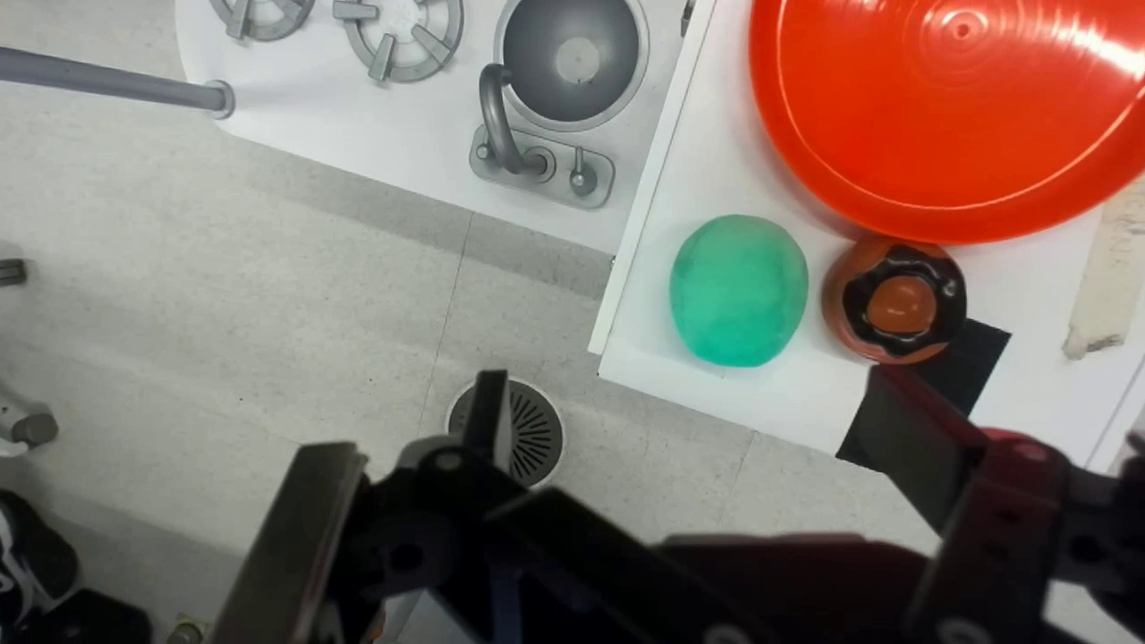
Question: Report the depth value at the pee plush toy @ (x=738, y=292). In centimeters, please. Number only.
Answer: 27.8

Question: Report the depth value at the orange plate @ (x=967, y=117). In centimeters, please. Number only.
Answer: 29.3

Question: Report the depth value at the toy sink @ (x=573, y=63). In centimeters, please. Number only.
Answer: 71.4

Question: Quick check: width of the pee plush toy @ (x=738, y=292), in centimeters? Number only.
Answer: 6.0

